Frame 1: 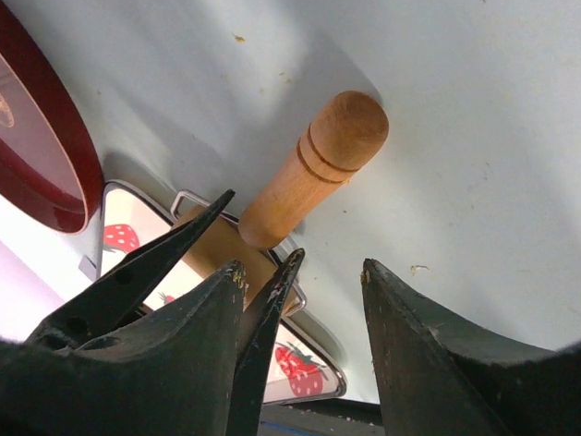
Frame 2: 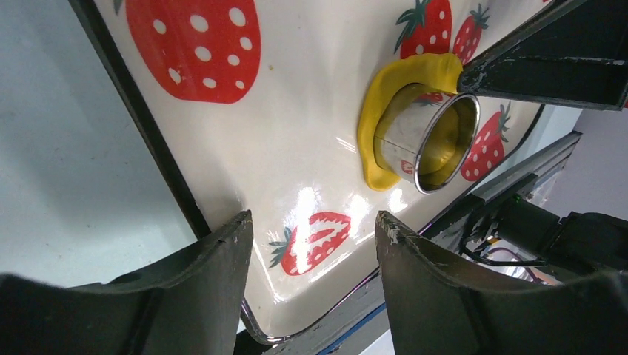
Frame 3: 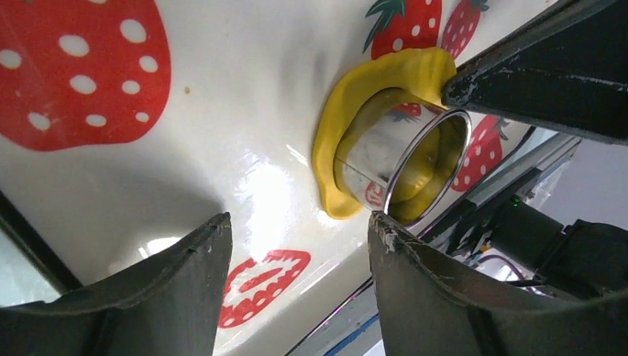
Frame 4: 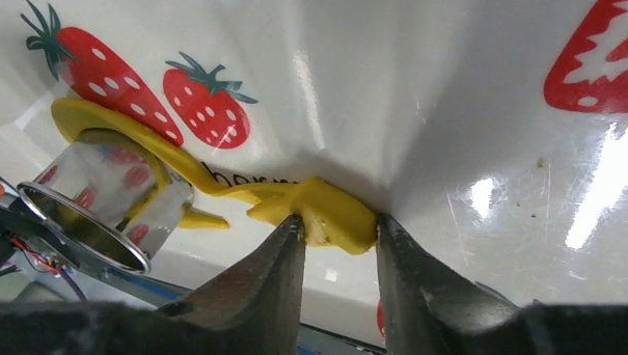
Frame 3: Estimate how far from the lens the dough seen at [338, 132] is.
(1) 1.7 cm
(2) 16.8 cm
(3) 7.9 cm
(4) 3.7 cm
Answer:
2
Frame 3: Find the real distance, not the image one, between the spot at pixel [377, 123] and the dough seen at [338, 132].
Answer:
1.7 cm
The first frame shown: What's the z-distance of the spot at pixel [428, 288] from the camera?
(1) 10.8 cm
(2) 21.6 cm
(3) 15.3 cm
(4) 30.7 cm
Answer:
2
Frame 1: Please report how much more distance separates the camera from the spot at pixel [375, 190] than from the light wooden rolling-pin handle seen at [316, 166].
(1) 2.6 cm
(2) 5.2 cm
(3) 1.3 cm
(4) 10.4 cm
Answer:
1
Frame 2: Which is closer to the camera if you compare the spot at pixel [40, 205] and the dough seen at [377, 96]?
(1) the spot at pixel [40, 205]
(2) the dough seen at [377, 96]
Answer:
1
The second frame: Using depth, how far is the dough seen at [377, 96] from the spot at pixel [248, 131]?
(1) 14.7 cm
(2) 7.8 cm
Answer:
2
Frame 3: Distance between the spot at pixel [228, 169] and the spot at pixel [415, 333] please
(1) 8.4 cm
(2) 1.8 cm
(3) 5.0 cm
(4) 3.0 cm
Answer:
1
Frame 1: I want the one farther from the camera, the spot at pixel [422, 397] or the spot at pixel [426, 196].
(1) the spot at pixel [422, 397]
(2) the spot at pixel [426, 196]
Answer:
2
